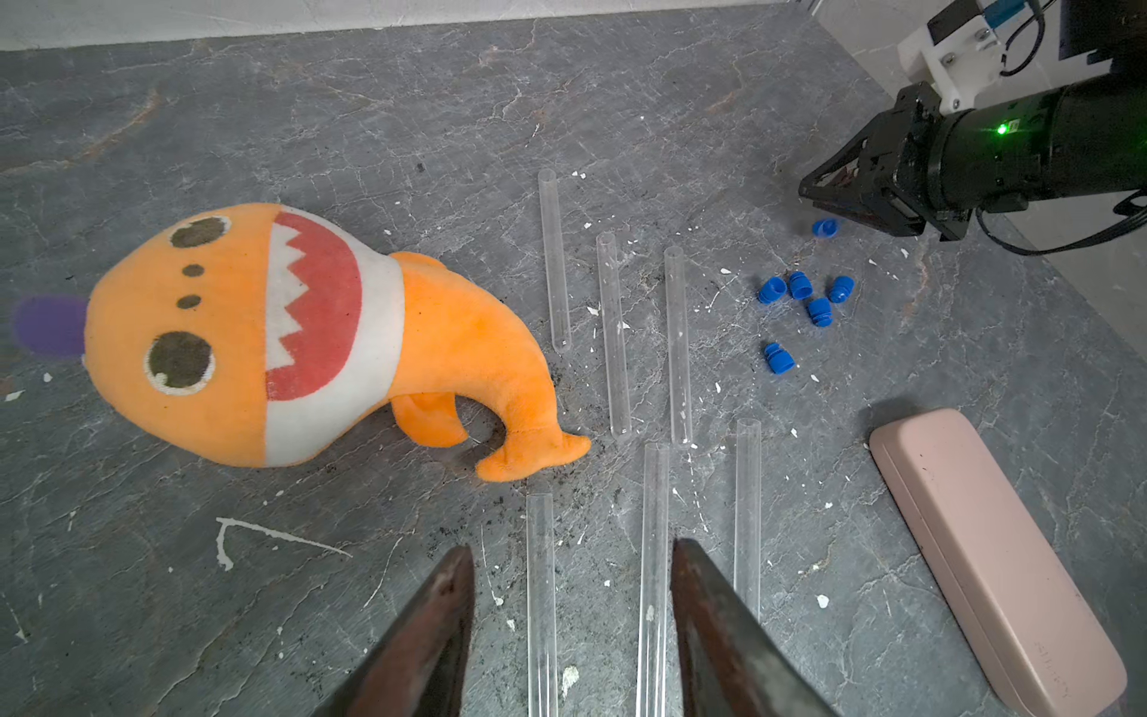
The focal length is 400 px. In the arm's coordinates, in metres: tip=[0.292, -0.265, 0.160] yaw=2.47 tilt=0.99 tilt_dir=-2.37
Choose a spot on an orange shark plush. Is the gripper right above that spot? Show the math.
Orange shark plush: at (257, 332)
Where the gripper would land: (523, 574)
Offset right in the image ≈ -0.121 m
Offset up in the image ≈ 0.080 m
Image right, in the arm's axes = (cos(yaw), sin(yaw)) = (cos(2.47), sin(2.47)) = (-0.783, 0.622)
Image up, in the arm's axes = (-sin(yaw), cos(yaw)) = (-0.622, -0.783)
Move = offset right × image right + offset up × image up = -0.121 × (-0.783, 0.622) + 0.080 × (-0.622, -0.783) = (0.045, -0.138) m
New position = tip + move = (0.292, -0.265) + (0.045, -0.138) = (0.337, -0.403) m
Length of the move = √(0.045² + (-0.138)²) = 0.145 m
Lined up (within 0.02 m)? 0.145 ≥ 0.02, so no
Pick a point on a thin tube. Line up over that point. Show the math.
Thin tube: at (539, 503)
Where the gripper would land: (523, 574)
Offset right in the image ≈ 0.007 m
Offset up in the image ≈ 0.034 m
Image right, in the arm's axes = (cos(yaw), sin(yaw)) = (cos(2.47), sin(2.47)) = (-0.783, 0.622)
Image up, in the arm's axes = (-sin(yaw), cos(yaw)) = (-0.622, -0.783)
Move = offset right × image right + offset up × image up = 0.007 × (-0.783, 0.622) + 0.034 × (-0.622, -0.783) = (-0.027, -0.022) m
New position = tip + move = (0.292, -0.265) + (-0.027, -0.022) = (0.265, -0.287) m
Length of the move = √((-0.027)² + (-0.022)²) = 0.035 m
Lined up before moving (within 0.02 m)? 0.035 ≥ 0.02, so no
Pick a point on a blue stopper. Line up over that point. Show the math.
Blue stopper: at (770, 292)
Where the gripper would land: (523, 574)
Offset right in the image ≈ 0.184 m
Offset up in the image ≈ 0.185 m
Image right, in the arm's axes = (cos(yaw), sin(yaw)) = (cos(2.47), sin(2.47)) = (-0.783, 0.622)
Image up, in the arm's axes = (-sin(yaw), cos(yaw)) = (-0.622, -0.783)
Move = offset right × image right + offset up × image up = 0.184 × (-0.783, 0.622) + 0.185 × (-0.622, -0.783) = (-0.259, -0.030) m
New position = tip + move = (0.292, -0.265) + (-0.259, -0.030) = (0.033, -0.295) m
Length of the move = √((-0.259)² + (-0.030)²) = 0.261 m
Lined up before moving (within 0.02 m)? 0.261 ≥ 0.02, so no
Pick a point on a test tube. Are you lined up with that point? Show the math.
Test tube: at (547, 180)
Where the gripper would land: (523, 574)
Offset right in the image ≈ 0.003 m
Offset up in the image ≈ 0.276 m
Image right, in the arm's axes = (cos(yaw), sin(yaw)) = (cos(2.47), sin(2.47)) = (-0.783, 0.622)
Image up, in the arm's axes = (-sin(yaw), cos(yaw)) = (-0.622, -0.783)
Move = offset right × image right + offset up × image up = 0.003 × (-0.783, 0.622) + 0.276 × (-0.622, -0.783) = (-0.174, -0.214) m
New position = tip + move = (0.292, -0.265) + (-0.174, -0.214) = (0.118, -0.479) m
Length of the move = √((-0.174)² + (-0.214)²) = 0.276 m
Lined up (within 0.02 m)? 0.276 ≥ 0.02, so no
